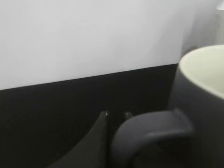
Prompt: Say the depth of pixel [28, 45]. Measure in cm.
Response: Depth: 36.8 cm.

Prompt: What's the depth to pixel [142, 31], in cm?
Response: 40.9 cm from the camera.

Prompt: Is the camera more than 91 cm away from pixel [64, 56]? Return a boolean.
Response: false

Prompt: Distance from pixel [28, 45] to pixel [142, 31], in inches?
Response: I'd say 10.1 in.

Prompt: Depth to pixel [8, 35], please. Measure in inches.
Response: Depth: 13.8 in.

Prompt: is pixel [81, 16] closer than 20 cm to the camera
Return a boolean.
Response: false

